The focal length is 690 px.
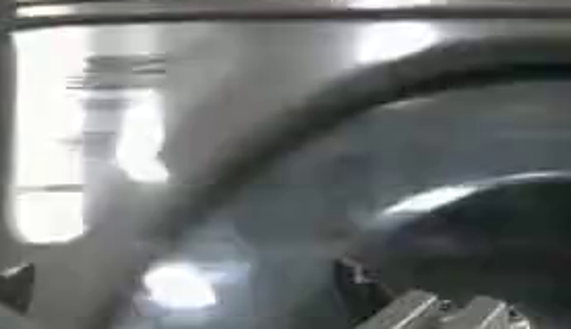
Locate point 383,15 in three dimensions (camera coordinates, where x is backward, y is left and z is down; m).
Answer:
(-0.416, -0.056, -0.088)

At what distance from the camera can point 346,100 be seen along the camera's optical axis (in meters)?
0.399

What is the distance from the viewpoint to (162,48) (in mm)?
406

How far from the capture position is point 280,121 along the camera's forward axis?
1.287 feet

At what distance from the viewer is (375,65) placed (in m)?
0.405

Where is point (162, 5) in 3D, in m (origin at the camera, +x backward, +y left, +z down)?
(-0.414, 0.076, -0.098)

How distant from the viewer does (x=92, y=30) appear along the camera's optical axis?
40.7 centimetres

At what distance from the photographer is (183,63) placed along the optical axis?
404 millimetres

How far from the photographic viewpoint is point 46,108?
0.394m

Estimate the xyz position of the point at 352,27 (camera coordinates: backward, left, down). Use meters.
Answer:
(-0.413, -0.038, -0.081)

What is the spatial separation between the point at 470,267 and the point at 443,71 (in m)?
0.108

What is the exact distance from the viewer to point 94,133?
391 mm

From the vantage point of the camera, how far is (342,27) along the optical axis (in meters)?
0.413
